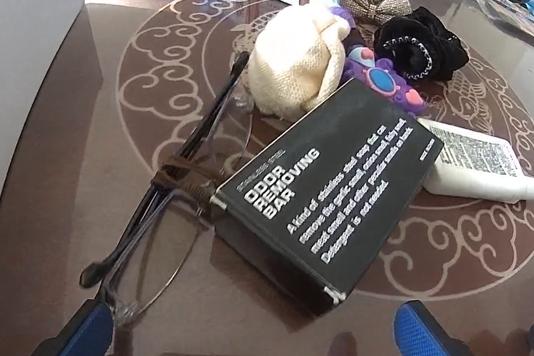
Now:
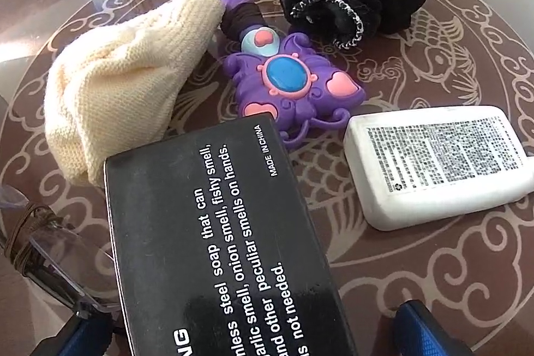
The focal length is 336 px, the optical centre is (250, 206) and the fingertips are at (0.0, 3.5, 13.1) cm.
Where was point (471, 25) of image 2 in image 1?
[492, 90]
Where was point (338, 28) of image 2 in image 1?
[411, 64]
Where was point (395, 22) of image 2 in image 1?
[445, 72]
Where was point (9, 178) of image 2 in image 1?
[132, 89]
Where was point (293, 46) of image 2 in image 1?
[384, 65]
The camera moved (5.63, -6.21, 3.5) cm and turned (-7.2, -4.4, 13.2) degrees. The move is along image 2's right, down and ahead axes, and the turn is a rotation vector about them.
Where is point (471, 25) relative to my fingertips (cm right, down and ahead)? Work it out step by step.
In image 1: (492, 90)
Lens distortion: too large to triangulate
Depth: about 17.5 cm
Right of the camera: about 15.7 cm
Down from the camera: about -12.9 cm
From the fingertips = (right, down, depth) - fingertips = (15.7, -12.9, 17.5) - (0.0, 3.5, 13.1) = (15.7, -16.4, 4.4) cm
Between the fingers? no
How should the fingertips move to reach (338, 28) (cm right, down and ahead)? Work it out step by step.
In image 1: (411, 64)
Lens distortion: too large to triangulate
Depth: about 14.2 cm
Right of the camera: about 4.2 cm
Down from the camera: about -8.6 cm
From the fingertips = (right, down, depth) - fingertips = (4.2, -8.6, 14.2) - (0.0, 3.5, 13.1) = (4.2, -12.1, 1.1) cm
Between the fingers? no
